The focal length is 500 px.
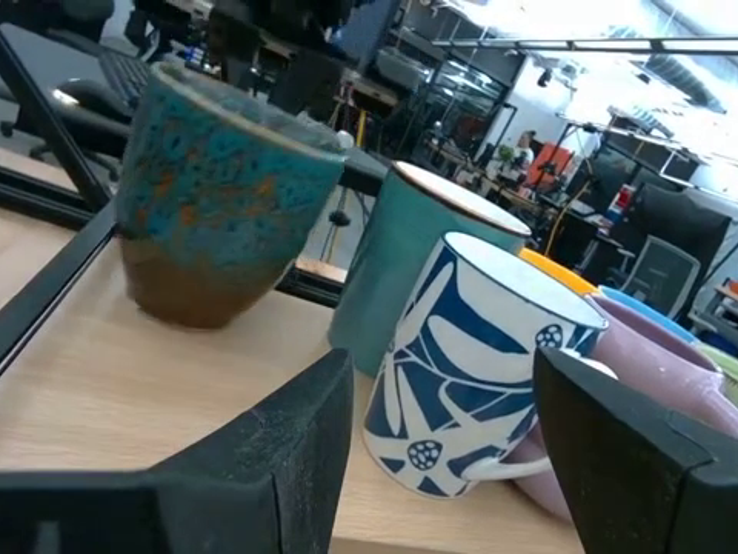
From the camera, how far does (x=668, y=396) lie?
0.235 meters

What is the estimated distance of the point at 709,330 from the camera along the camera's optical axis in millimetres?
3152

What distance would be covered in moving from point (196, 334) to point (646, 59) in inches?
195.45

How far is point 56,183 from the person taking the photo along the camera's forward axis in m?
0.655

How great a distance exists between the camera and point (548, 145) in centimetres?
455.7

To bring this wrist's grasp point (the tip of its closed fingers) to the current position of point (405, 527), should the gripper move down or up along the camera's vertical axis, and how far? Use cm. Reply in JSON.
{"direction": "down", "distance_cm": 8.6}

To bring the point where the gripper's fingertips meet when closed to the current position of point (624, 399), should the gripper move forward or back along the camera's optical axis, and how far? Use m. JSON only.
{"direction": "back", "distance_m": 0.032}

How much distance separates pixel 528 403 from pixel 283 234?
0.445ft

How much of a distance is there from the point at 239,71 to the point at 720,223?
163.51 inches

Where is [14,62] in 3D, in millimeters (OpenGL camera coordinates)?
(-364, 221, -535)

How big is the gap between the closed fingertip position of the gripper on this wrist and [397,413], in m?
0.126

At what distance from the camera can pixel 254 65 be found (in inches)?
12.38

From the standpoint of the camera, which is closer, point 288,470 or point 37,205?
point 288,470

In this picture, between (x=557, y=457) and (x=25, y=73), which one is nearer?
(x=557, y=457)

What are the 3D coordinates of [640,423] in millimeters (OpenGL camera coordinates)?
(38, -21, -67)

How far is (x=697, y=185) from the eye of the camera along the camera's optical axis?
13.654ft

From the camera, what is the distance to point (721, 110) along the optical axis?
13.102ft

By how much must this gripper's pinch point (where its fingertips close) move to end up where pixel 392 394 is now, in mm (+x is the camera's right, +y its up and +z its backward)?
(-7, -35, -119)

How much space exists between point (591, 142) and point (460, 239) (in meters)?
4.829

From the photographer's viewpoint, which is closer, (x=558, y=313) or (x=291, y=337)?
(x=558, y=313)

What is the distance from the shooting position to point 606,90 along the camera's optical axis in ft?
14.222

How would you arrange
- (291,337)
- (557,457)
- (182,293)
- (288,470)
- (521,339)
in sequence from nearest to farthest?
(288,470)
(557,457)
(521,339)
(182,293)
(291,337)

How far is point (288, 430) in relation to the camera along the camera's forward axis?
0.068 metres

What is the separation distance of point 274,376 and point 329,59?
7.87 inches

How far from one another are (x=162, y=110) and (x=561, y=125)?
4.870 metres

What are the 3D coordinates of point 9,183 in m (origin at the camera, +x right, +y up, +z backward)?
(-0.417, 0.108, -0.604)

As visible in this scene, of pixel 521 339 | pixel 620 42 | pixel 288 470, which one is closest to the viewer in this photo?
pixel 288 470
